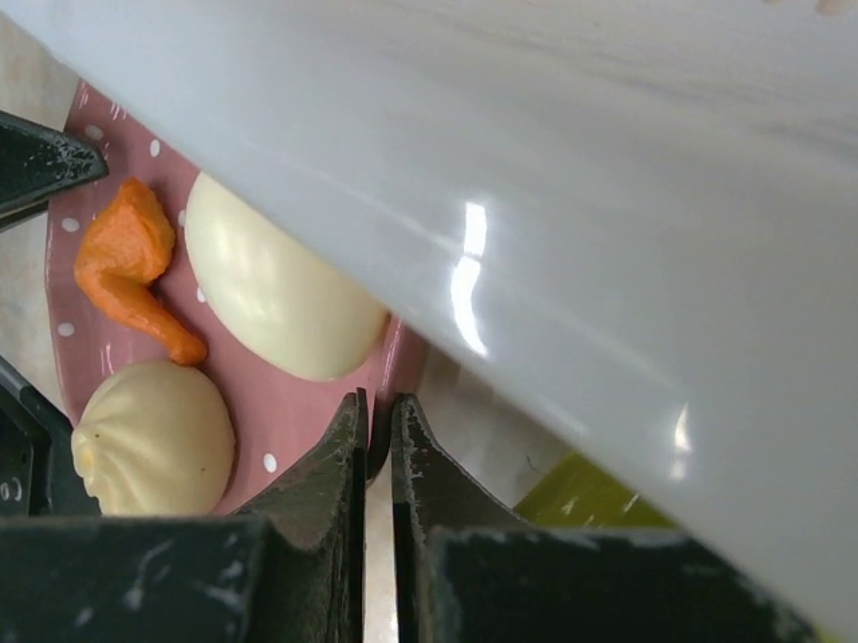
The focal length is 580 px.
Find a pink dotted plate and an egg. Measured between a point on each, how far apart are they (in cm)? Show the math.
Pink dotted plate: at (283, 407), depth ~ 17.9 cm
Egg: at (298, 314), depth ~ 12.3 cm
Difference across the image ~ 3.1 cm
Depth difference = 17.9 - 12.3 = 5.6 cm
Straight-line distance = sqrt(difference across the image**2 + depth difference**2) = sqrt(3.1**2 + 5.6**2) = 6.4 cm
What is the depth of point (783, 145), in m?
0.106
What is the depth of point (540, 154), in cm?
12.8
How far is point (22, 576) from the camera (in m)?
0.032
